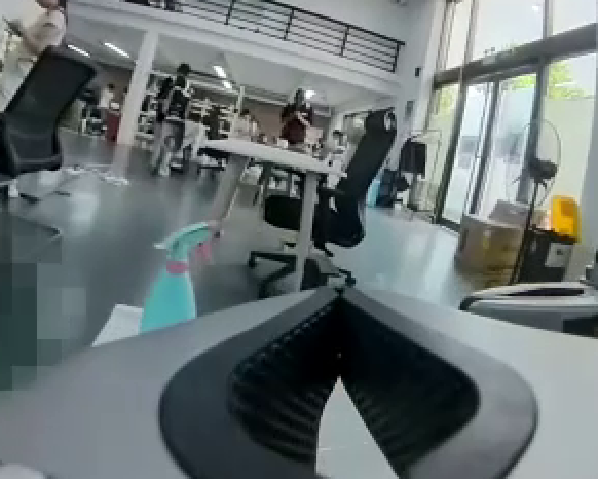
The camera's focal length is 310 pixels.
Quick one: depth of the point at <159, 161>?
[A] 11.63 m [B] 2.16 m [C] 3.78 m [D] 6.63 m
C

how far away is the point at <570, 171> from the camera in this shot
[A] 5.10 m [B] 2.38 m
B

between the point at <399, 202> and the point at <151, 198> which is further from camera
[A] the point at <151, 198> [B] the point at <399, 202>
B

Camera-to-point at <397, 15> range?
[A] 5.23 m [B] 2.63 m
A

Please estimate how far the point at <159, 161> lies from the point at <151, 198>.
[A] 1.25 m [B] 2.45 m
A

Next, the distance between the point at <570, 171> and the point at <399, 202>.
[A] 1.83 m [B] 3.24 m
B

